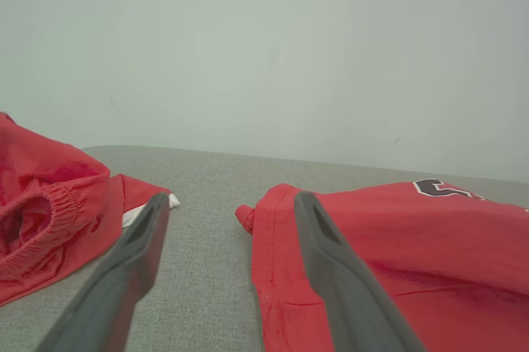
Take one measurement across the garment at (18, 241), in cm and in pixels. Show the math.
Physical size ≈ 13.3 cm
Edges: (5, 304), (40, 136)
Size in pixels = √((40 − 5)² + (304 − 136)²) = 172 px
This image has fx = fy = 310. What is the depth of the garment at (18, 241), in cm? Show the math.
Depth = focal length × physical size ÷ size in pixels = 310 × 13.3 ÷ 172 = 24.0 cm
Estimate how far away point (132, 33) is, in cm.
59.4
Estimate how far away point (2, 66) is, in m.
0.65
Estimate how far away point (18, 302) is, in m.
0.24
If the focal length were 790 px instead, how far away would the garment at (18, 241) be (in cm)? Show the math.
Depth = focal length × physical size ÷ size in pixels = 790 × 13.3 ÷ 172 = 61.1 cm
